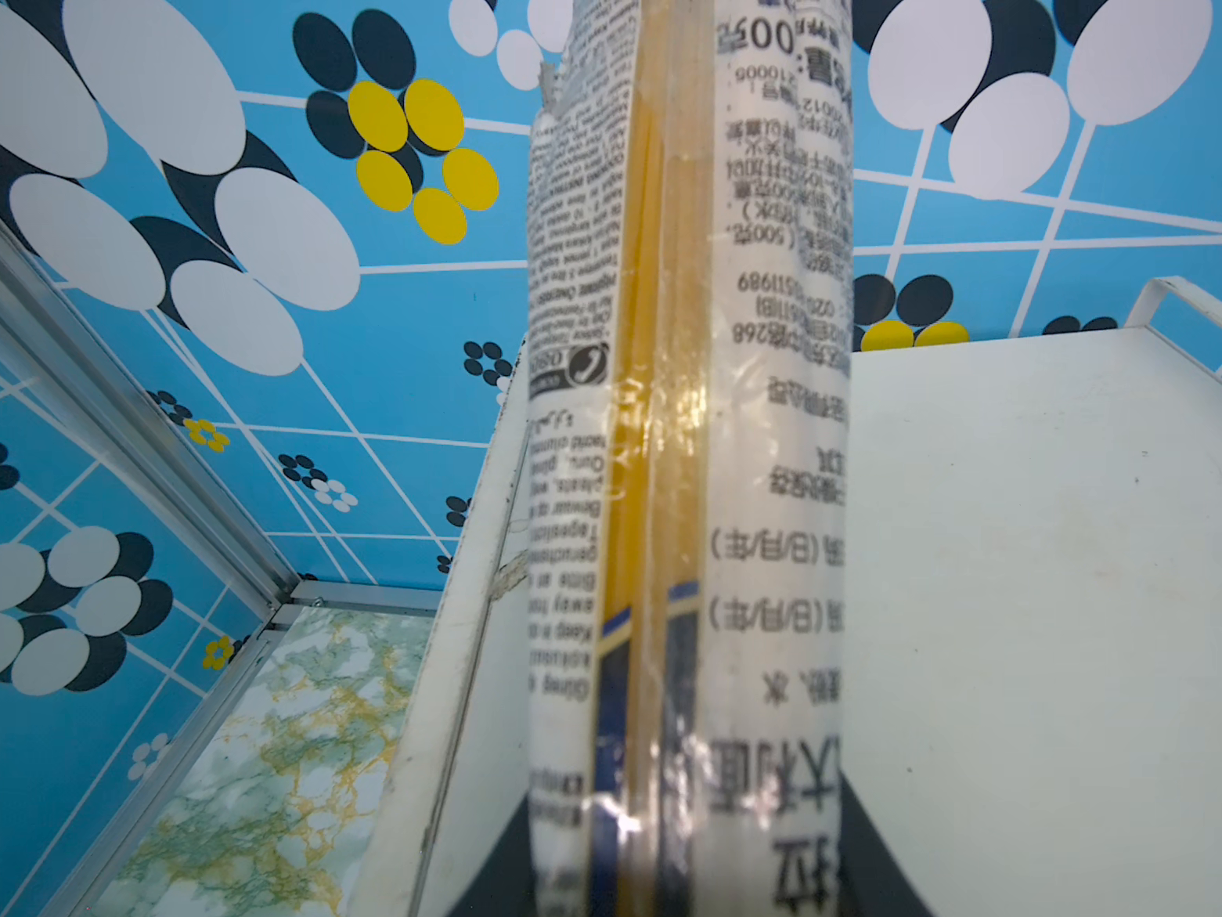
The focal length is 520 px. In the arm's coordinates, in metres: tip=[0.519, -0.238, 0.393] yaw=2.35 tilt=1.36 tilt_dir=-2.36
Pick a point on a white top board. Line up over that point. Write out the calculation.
White top board: pixel (1126, 673)
Spot straight below the gripper: (688, 825)
Offset right in the image ≈ 0.115 m
Offset up in the image ≈ 0.027 m
Image right, in the arm's axes = (cos(yaw), sin(yaw)) = (cos(2.35), sin(2.35)) = (-0.703, 0.711)
Image up, in the arm's axes = (-sin(yaw), cos(yaw)) = (-0.711, -0.703)
Move = offset right × image right + offset up × image up = 0.115 × (-0.703, 0.711) + 0.027 × (-0.711, -0.703) = (-0.100, 0.063) m
Target = tip + move = (0.519, -0.238) + (-0.100, 0.063) = (0.419, -0.175) m
Distance to move = √((-0.100)² + 0.063²) = 0.118 m
Already lined up (within 0.02 m)? 0.118 ≥ 0.02, so no
